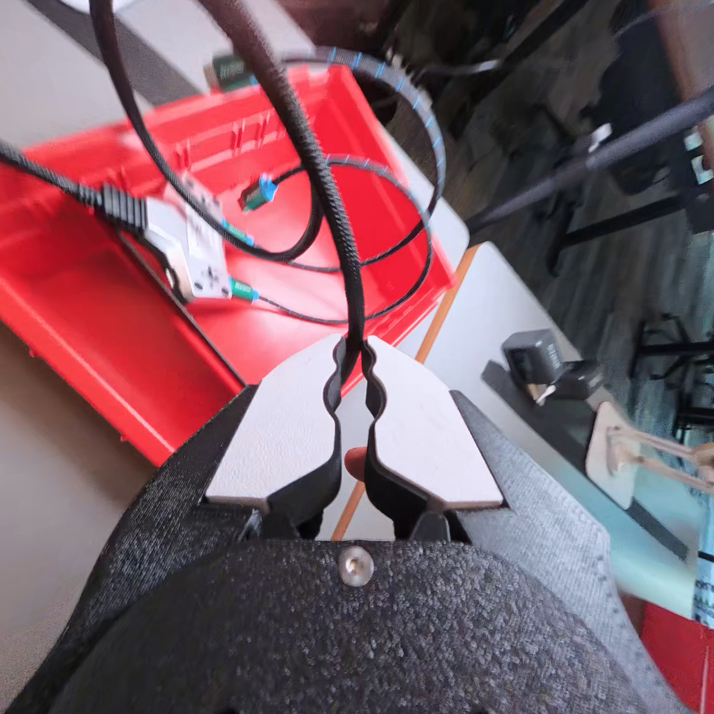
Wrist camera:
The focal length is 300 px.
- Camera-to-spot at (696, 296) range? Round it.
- About 3.2 m.
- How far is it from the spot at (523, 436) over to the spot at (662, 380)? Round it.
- The distance is about 3.3 m.
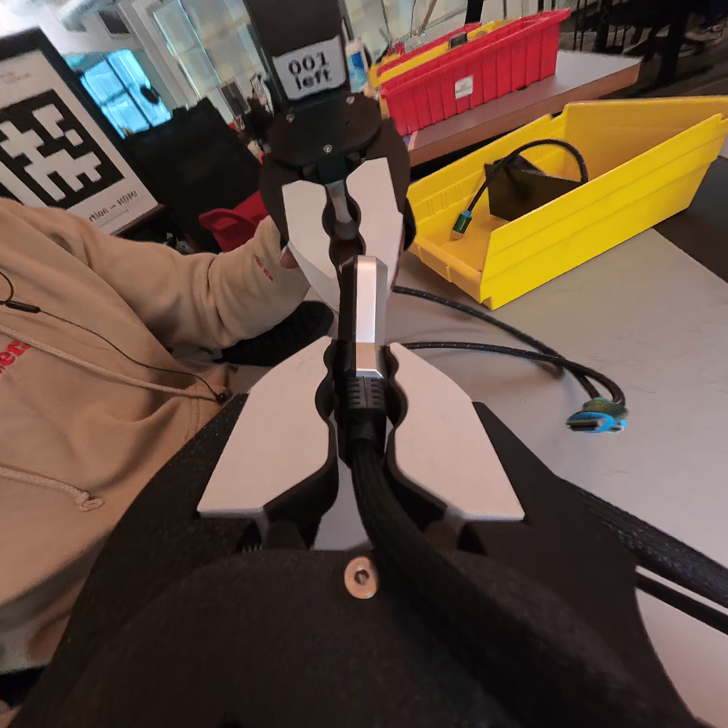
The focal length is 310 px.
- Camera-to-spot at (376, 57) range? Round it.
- About 4.7 m.
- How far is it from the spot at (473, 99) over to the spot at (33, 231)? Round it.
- The distance is about 0.9 m.
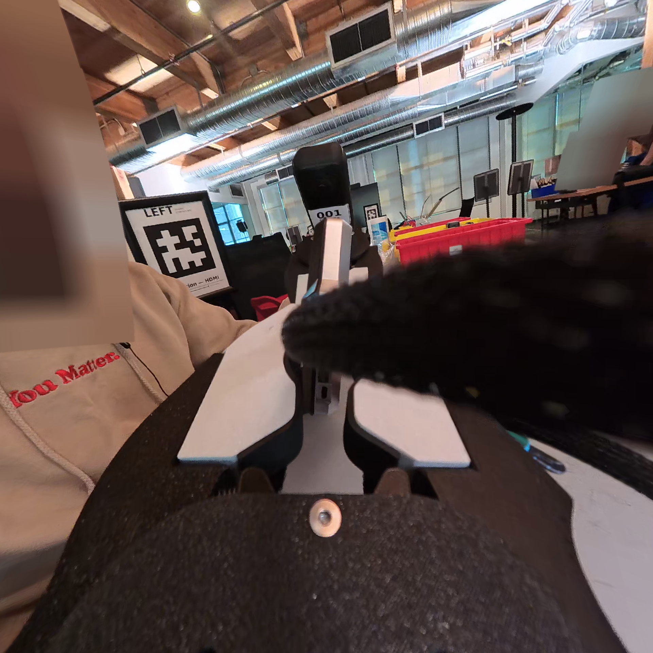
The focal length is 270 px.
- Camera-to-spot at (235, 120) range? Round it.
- About 3.6 m.
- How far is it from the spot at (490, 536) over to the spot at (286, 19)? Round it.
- The distance is about 4.5 m.
